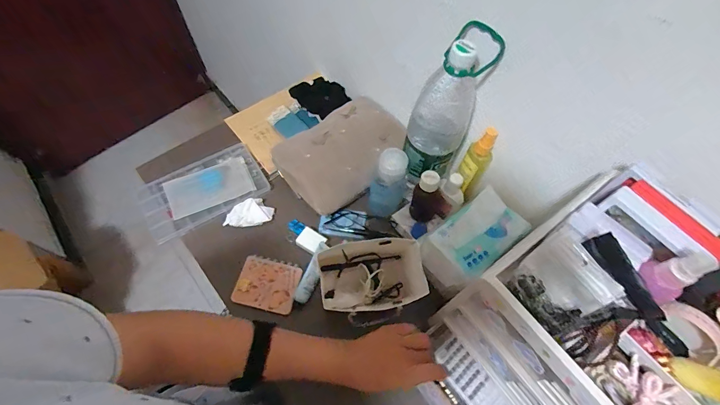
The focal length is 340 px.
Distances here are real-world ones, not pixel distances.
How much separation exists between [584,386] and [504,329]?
86 millimetres

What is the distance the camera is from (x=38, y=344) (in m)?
0.228

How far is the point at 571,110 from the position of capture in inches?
27.13

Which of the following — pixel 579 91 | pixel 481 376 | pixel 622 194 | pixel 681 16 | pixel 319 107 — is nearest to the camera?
pixel 622 194

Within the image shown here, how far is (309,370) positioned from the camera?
408 millimetres

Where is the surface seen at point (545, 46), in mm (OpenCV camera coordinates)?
(355, -299, 650)

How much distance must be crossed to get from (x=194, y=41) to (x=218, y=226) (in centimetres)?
30.9

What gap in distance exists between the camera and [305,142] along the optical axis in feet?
2.057

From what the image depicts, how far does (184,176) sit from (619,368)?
0.708 meters

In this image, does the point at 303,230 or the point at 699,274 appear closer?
the point at 699,274

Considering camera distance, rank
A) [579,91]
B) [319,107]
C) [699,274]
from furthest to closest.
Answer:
[319,107] → [579,91] → [699,274]

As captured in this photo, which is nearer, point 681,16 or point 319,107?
point 681,16

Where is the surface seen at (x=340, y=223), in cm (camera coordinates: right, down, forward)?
(-3.6, 3.9, 63.6)

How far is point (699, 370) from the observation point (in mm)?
301

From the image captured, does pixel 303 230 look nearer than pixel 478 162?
No

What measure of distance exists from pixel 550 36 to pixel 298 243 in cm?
60.5

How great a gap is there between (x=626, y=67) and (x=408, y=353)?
63.9 cm

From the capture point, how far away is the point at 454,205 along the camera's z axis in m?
0.595

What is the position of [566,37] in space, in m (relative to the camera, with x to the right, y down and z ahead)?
(0.384, -0.306, 0.628)

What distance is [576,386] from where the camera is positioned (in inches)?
12.03

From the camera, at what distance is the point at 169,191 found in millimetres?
643

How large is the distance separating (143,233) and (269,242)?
107.7cm

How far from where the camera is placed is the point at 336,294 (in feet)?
1.709
